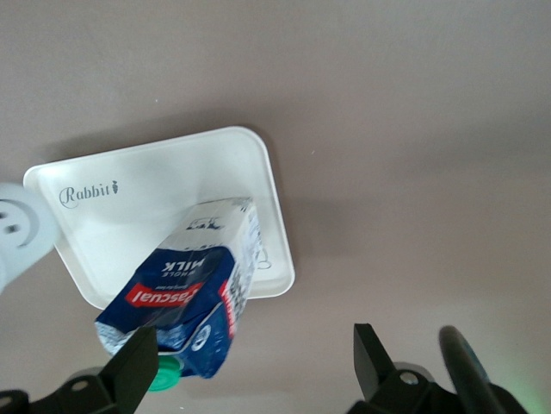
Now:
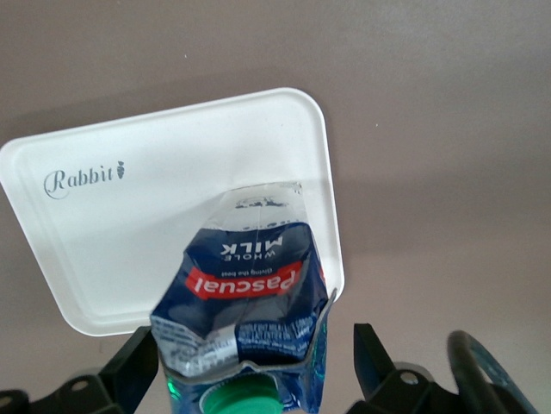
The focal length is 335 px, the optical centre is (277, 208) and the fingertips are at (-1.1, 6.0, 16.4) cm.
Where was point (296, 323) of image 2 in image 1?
[171, 330]
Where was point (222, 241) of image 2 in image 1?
[167, 259]
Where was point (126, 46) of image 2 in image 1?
[111, 93]
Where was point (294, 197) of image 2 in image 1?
[234, 217]
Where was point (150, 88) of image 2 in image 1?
[132, 125]
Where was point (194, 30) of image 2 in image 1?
[161, 81]
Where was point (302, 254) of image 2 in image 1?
[206, 276]
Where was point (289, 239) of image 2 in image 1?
[208, 261]
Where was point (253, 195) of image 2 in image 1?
[205, 215]
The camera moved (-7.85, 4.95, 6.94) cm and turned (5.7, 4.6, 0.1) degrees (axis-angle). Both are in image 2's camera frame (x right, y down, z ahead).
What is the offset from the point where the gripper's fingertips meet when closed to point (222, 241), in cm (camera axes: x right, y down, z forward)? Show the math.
In image 1: (167, 259)
Lens distortion: small
With the camera's turn undone = (167, 259) rotated by (-5.7, -4.6, -0.1) degrees = (134, 296)
Parallax in x = 134 − 222 = -88 px
Pixels from centre = 134 − 277 = -143 px
Depth = (focal length × move right − pixels from centre × move ahead) ÷ parallax = (335 × (-7.85) − (-143) × 6.94) ÷ (-88) = (-2629.75 − (-992.42)) ÷ (-88) = -1637.33 ÷ (-88) = 18.6 cm
Right of the camera = (x − centre x) × depth ÷ focal length = (222 − 277) × 18.6 ÷ 335 = -3.1 cm
Down from the camera = (y − centre y) × depth ÷ focal length = (241 − 208) × 18.6 ÷ 335 = 1.8 cm
Offset = (right, down, depth) − fingertips = (-3.1, 1.8, 18.6) − (-1.1, 6.0, 16.4) = (-2.0, -4.2, 2.2) cm
If I closed now, would that point be between the fingertips? no
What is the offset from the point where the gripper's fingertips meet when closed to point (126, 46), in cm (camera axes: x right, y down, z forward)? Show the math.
In image 1: (111, 93)
Lens distortion: small
With the camera's turn undone = (111, 93) rotated by (-5.7, -4.6, -0.1) degrees = (81, 125)
Parallax in y = 125 − 46 = 79 px
Pixels from centre = 125 − 208 = -83 px
Depth = (focal length × move down − pixels from centre × move ahead) ÷ parallax = (335 × 4.95 − (-83) × 6.94) ÷ 79 = (1658.25 − (-576.02)) ÷ 79 = 2234.27 ÷ 79 = 28.3 cm
Right of the camera ≈ -13.0 cm
Down from the camera ≈ -13.9 cm
Offset = (right, down, depth) − fingertips = (-13.0, -13.9, 28.3) − (-1.1, 6.0, 16.4) = (-11.9, -19.9, 11.9) cm
If I closed now, would that point be between the fingertips? no
